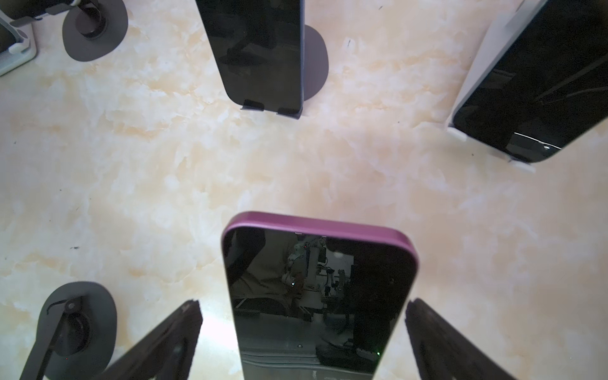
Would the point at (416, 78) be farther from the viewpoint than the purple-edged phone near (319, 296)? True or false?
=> True
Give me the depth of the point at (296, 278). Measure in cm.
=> Around 8.1 cm
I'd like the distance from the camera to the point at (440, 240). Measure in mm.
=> Around 178 mm
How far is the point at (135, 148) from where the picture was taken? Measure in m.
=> Around 0.221 m
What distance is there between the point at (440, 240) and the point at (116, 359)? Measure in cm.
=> Around 30.1 cm
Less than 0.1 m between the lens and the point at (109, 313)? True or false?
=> False
